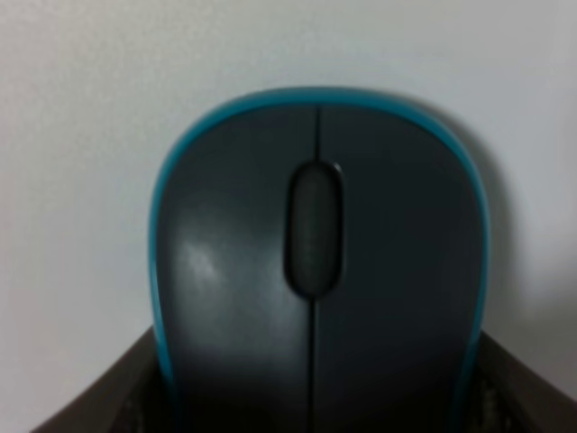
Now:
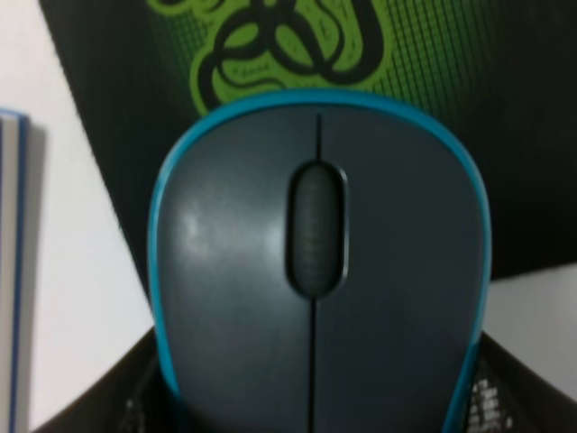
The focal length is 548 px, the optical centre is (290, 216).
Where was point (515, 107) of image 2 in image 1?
out of view
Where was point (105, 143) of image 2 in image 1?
out of view
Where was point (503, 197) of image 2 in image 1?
out of view
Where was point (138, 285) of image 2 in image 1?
out of view
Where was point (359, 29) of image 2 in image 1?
out of view
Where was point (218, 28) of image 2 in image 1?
out of view
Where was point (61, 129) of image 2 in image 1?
out of view
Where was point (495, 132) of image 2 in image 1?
out of view
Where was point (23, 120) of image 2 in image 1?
out of view
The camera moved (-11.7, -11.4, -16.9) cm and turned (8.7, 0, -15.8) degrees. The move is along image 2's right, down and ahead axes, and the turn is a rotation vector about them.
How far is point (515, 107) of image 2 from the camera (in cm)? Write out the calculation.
Same point in image 1: out of view, so can't triangulate
Estimated depth ~ 24.1 cm
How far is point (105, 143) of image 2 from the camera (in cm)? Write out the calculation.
Same point in image 1: out of view, so can't triangulate
Estimated depth ~ 27.2 cm
